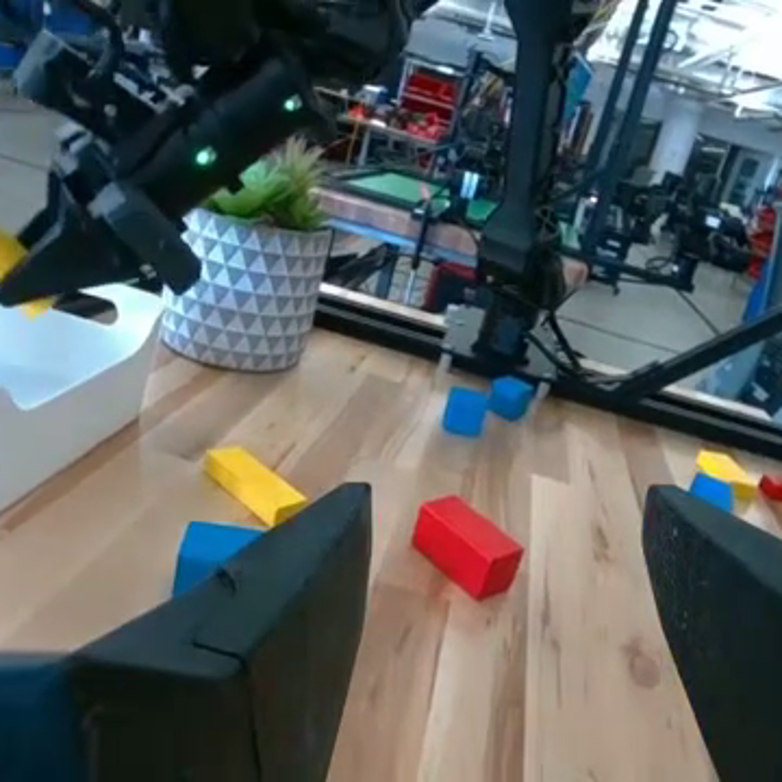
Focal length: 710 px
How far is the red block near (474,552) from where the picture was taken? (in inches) 16 inches.
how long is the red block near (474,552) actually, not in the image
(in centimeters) 7 centimeters.
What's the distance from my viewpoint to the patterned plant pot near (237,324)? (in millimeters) 589 millimeters.
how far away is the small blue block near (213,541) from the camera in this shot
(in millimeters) 338 millimeters.
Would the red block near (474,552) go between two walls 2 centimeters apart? No.
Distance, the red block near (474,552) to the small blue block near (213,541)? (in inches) 6 inches.
